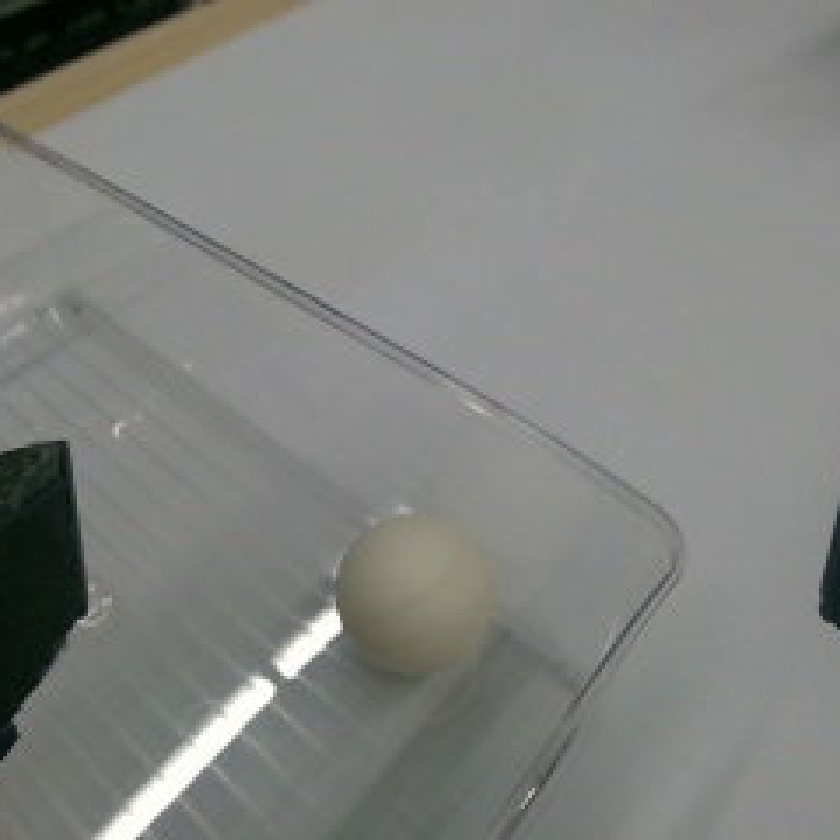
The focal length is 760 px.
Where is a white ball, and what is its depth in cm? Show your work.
Location: (414, 586)
Endpoints: (414, 516), (414, 673)
Size in pixels = 673 - 516 = 157 px
Physical size ≈ 3.8 cm
Depth = focal length × physical size / size in pixels = 760 × 3.8 / 157 = 18.4 cm
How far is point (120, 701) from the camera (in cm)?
21.1
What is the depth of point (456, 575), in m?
0.185
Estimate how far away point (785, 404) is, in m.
0.270
